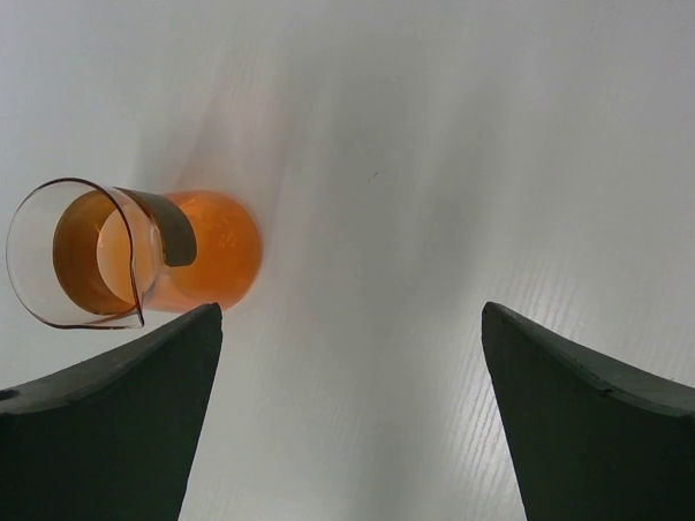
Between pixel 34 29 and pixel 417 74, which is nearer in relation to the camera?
pixel 417 74

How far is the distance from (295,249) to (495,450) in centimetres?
19.0

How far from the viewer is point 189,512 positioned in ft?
1.13

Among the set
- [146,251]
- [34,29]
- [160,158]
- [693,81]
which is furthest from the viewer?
[34,29]

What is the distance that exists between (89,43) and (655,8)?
0.40 meters

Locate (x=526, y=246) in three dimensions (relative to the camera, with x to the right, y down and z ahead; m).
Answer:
(0.114, -0.009, 0.286)

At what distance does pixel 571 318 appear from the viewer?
281mm

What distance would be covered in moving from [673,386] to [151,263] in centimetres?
20.4

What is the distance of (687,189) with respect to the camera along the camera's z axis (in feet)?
0.87

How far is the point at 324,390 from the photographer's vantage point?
0.32 metres

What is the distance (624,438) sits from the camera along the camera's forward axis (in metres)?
0.07

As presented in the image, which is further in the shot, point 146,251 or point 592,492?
point 146,251

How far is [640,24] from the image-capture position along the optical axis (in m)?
0.27

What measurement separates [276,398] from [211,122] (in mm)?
208

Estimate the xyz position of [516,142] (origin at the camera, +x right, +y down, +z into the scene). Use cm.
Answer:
(10.9, -7.6, 28.7)

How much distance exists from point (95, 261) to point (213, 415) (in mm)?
157

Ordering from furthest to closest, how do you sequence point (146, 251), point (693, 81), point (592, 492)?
point (693, 81)
point (146, 251)
point (592, 492)

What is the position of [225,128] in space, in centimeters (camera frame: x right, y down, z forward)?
(-9.0, -9.7, 33.2)

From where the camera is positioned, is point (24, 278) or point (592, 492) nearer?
point (592, 492)

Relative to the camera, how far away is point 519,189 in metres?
0.29

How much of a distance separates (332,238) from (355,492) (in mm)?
180

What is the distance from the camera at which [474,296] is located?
0.29 metres

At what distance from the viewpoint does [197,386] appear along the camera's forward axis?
0.13 meters
